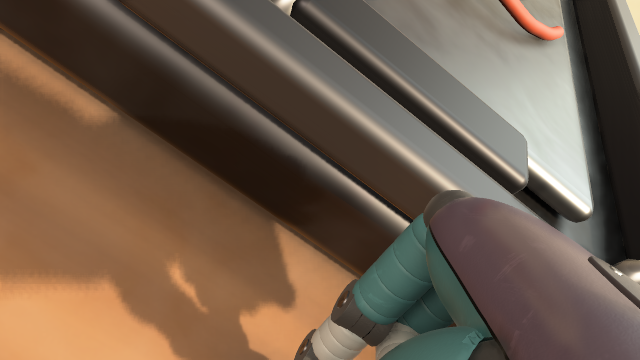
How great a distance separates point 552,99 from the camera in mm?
349

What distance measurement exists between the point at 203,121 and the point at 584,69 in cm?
43.4

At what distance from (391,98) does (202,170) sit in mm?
97

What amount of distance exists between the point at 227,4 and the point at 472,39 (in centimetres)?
19.1

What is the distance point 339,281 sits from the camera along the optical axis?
260mm

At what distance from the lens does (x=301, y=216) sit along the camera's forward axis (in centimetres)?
24.0

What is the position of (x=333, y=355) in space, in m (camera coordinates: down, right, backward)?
(0.057, 0.004, -0.167)

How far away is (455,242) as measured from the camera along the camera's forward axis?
0.118 meters

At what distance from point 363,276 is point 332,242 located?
0.284ft

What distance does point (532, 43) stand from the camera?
0.387m

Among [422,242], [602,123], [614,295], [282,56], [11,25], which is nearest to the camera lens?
[614,295]

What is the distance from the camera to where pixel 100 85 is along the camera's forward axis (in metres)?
0.219

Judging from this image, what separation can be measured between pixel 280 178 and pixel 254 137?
0.023m

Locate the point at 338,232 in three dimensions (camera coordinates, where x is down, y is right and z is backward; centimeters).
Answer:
(2.4, 0.9, -24.0)

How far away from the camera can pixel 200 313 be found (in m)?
0.209

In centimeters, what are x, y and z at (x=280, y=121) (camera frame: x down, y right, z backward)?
(-2.4, -1.7, -21.5)

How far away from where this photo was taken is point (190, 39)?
0.191m

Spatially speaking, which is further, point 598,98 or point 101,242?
point 598,98

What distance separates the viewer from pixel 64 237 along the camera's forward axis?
19.4 centimetres

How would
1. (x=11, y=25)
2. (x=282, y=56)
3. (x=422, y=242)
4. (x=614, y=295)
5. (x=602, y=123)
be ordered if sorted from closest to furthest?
(x=614, y=295) < (x=422, y=242) < (x=282, y=56) < (x=11, y=25) < (x=602, y=123)

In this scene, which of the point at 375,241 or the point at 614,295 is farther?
the point at 375,241

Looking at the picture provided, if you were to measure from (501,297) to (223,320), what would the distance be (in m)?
0.142
